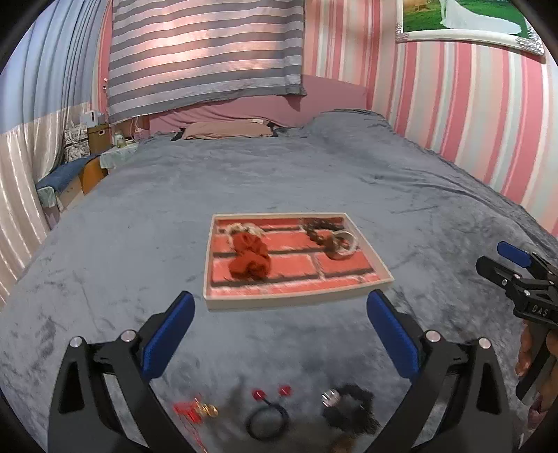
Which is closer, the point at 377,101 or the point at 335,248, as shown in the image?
the point at 335,248

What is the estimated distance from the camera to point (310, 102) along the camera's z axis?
5.418ft

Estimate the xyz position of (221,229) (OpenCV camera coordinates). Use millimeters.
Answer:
(-137, 1, 494)

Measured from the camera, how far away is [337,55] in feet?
4.953

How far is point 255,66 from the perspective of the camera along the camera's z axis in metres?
1.378

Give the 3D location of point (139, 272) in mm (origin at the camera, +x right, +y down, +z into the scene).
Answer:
(-278, 86, 354)

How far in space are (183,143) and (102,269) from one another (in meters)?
1.077

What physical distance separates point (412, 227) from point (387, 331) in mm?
573

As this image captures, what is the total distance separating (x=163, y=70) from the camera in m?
1.202

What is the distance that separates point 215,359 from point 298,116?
6.132 feet

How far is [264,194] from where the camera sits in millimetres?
668

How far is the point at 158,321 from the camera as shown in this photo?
0.078 m

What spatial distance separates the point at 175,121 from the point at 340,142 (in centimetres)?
133.8

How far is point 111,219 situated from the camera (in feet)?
1.603

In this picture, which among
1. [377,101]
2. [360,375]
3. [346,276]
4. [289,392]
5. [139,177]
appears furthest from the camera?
[377,101]

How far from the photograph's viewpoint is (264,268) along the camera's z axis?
36.3 centimetres

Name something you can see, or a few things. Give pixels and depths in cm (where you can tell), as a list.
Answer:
- grey plush bedspread (140,216): 51.5 cm
- dark bead bracelet (316,233)
- pale bangle (344,244)
- cream scrunchie (241,228)
- tray (296,300): 32.5 cm
- black hair tie (267,420)

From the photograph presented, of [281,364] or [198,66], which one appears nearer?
[281,364]
